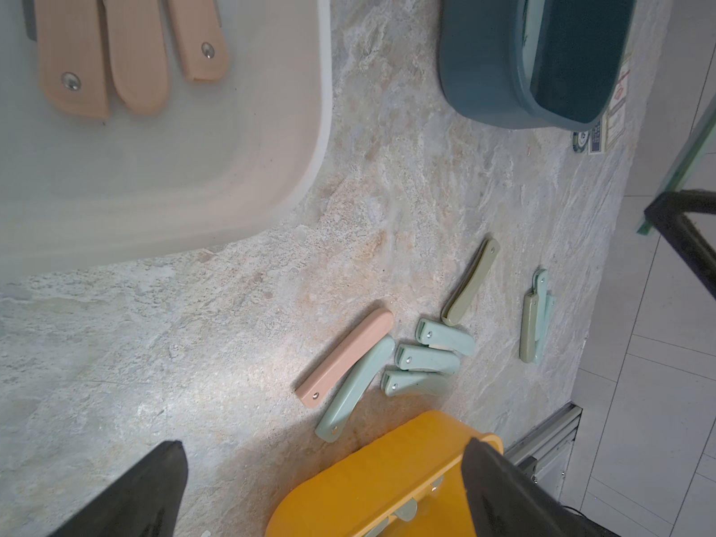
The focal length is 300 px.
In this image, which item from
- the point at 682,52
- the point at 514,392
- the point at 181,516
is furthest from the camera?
the point at 682,52

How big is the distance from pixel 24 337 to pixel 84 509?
11.0 centimetres

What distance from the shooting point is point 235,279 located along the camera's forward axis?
0.175 meters

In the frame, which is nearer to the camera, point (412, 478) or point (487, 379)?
point (412, 478)

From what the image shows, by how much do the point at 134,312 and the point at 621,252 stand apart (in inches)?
30.44

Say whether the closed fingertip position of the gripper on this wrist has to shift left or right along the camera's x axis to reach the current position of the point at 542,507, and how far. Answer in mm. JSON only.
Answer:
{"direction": "right", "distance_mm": 49}

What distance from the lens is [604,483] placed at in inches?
26.43

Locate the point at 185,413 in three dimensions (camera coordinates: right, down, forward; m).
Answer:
(-0.105, 0.083, 0.170)

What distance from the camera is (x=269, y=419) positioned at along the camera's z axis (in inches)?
8.18

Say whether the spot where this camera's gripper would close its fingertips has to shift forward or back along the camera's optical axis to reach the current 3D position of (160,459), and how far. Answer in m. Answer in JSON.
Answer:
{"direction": "back", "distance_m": 0.018}

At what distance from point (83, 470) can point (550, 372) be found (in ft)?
2.043

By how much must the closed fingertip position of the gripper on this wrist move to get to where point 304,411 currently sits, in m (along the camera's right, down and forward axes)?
(-0.033, 0.050, 0.134)

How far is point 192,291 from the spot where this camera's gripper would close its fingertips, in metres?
0.116

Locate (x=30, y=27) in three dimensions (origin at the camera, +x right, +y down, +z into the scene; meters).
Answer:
(-0.119, -0.083, 0.100)

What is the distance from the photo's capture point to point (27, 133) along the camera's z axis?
0.107 meters

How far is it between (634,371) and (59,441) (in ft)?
2.774

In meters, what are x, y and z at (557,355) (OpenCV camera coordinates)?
(0.335, 0.139, 0.544)

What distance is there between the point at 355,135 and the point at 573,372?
25.46 inches

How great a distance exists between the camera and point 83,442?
13.9cm

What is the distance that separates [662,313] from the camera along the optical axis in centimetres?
60.1

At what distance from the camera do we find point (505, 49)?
195 millimetres

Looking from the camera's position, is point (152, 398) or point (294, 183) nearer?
point (294, 183)

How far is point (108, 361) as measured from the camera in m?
0.141

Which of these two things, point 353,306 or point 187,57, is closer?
point 187,57

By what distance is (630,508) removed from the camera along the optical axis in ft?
2.111

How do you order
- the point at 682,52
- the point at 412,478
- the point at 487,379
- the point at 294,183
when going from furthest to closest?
the point at 682,52 → the point at 487,379 → the point at 412,478 → the point at 294,183

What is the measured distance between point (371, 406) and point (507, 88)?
0.817ft
